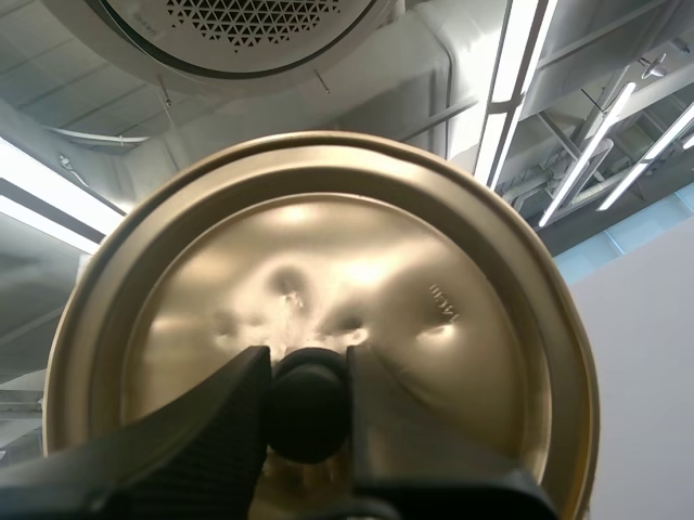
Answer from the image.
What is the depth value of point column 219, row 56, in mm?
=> Depth: 738 mm.
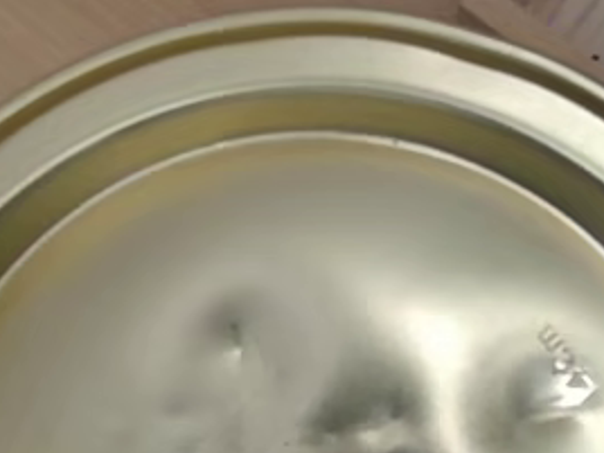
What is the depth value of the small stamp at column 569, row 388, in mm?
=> Depth: 133 mm.
